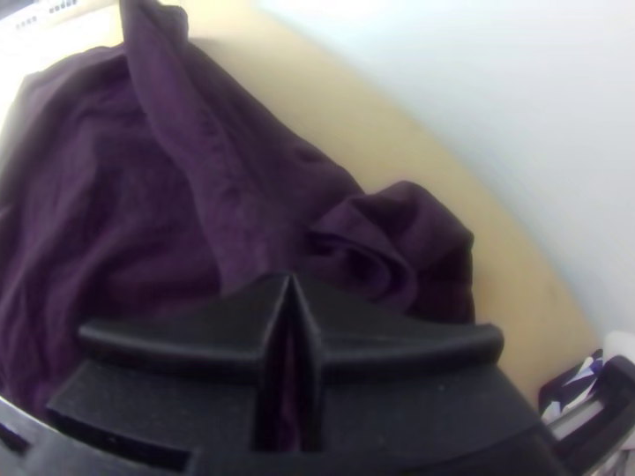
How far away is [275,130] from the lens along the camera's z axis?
0.249m

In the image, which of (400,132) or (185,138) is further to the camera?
(400,132)

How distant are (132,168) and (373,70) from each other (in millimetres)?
454

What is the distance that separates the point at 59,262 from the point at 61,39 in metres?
0.449

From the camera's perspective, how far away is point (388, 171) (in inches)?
12.31

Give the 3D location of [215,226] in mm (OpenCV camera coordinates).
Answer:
(-64, -7, 184)

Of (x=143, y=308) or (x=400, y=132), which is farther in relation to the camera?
(x=400, y=132)

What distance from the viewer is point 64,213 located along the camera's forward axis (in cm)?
17.9

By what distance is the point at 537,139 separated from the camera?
13.67 inches

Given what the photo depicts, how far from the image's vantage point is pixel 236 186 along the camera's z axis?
0.610ft

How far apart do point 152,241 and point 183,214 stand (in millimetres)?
31

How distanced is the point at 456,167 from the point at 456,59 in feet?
0.612

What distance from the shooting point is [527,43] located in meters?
0.275

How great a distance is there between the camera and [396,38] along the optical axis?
0.419 metres

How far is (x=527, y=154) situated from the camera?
37.3 cm

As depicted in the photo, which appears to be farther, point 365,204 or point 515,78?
point 515,78

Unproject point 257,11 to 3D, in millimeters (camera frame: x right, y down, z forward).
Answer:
(-103, -415, 435)

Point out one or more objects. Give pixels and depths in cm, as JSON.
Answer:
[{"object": "t-shirt", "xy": [135, 194], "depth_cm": 21.0}]
